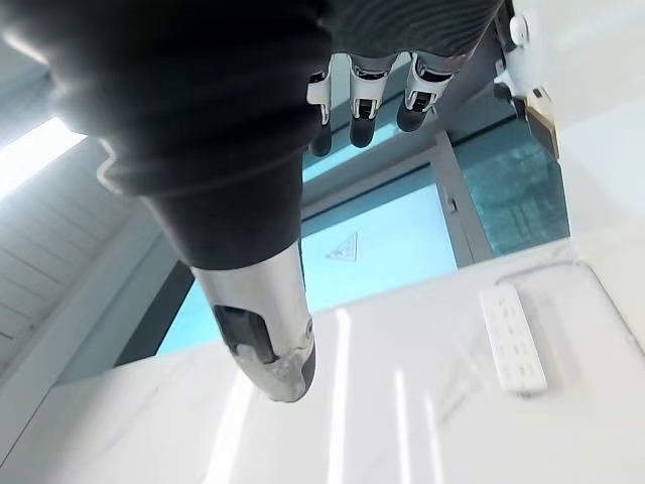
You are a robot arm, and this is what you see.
1. Taking depth into account, what's the distance between the surface at x=264, y=344 and the surface at x=298, y=315?
0.012 metres
2. how far the surface at x=293, y=151 from the surface at x=258, y=158
0.009 metres
3. farther from camera: the surface at x=290, y=166 or the surface at x=298, y=315?
the surface at x=298, y=315
4. Less than 0.06 metres between the lens and the surface at x=264, y=344? (yes/no)
no
5. which of the surface at x=265, y=309 and the surface at x=258, y=158 does the camera see from farther away
the surface at x=265, y=309
6. Not the pixel distance, the real one: how far is the surface at x=25, y=27 from the surface at x=290, y=166?
0.045 metres
